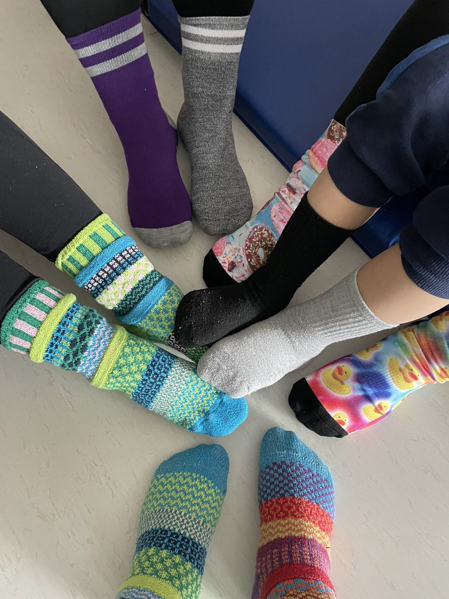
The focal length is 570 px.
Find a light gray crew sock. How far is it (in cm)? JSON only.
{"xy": [213, 121], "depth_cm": 83.3}
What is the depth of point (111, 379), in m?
0.676
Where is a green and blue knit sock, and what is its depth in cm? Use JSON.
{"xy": [124, 281], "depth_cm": 69.1}
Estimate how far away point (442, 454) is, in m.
0.784
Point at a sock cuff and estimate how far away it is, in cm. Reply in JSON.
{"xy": [111, 45], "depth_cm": 72.4}
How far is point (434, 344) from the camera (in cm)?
73.6
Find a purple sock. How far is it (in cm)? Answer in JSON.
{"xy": [138, 129], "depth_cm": 81.2}
